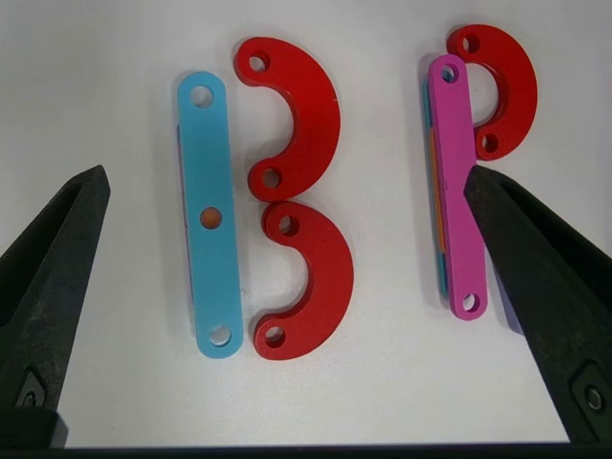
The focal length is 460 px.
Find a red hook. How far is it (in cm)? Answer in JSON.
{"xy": [478, 42], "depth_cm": 22.9}
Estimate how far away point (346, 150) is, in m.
0.219
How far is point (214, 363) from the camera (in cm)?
20.6
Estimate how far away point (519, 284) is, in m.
0.097
